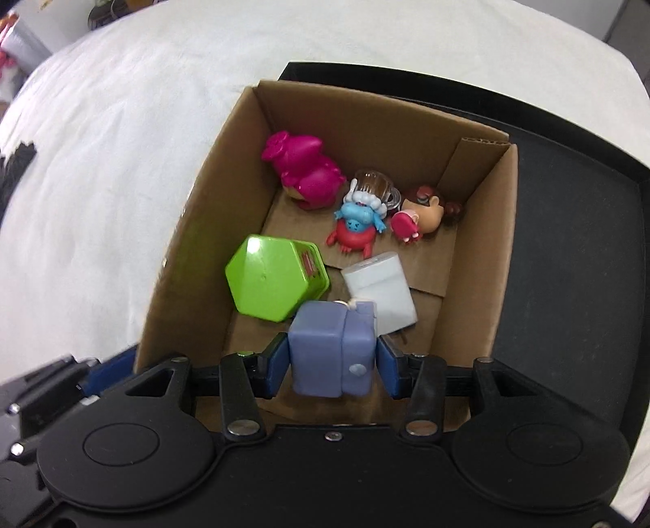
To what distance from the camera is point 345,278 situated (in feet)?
0.605

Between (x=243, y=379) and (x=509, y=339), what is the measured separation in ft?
0.652

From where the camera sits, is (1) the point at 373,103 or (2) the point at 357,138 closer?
(1) the point at 373,103

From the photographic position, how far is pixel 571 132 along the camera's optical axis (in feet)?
0.670

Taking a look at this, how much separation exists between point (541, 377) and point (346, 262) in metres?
0.181

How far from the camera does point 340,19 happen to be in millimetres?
305

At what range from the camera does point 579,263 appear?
0.201m

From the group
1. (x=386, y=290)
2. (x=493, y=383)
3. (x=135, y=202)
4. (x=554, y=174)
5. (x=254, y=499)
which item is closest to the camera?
(x=254, y=499)

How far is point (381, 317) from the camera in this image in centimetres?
18.4

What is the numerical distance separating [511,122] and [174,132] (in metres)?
0.353

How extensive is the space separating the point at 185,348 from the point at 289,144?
136 mm

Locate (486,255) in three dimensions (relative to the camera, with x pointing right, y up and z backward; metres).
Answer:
(0.079, 0.007, -0.143)

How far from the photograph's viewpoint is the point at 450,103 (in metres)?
0.240

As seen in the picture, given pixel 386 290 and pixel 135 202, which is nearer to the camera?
pixel 386 290

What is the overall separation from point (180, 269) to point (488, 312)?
0.151m

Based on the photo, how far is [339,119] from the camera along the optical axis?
0.531 ft

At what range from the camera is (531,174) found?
22.3 centimetres

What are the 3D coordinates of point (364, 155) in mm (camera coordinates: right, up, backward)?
(20, 74, -188)

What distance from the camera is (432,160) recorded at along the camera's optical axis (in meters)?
0.173

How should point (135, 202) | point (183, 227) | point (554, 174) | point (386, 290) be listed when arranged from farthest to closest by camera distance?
point (135, 202) → point (554, 174) → point (386, 290) → point (183, 227)

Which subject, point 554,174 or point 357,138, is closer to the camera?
point 357,138

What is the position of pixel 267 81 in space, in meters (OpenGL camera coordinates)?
(-0.038, 0.107, -0.146)

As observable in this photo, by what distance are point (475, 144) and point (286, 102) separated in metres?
0.111
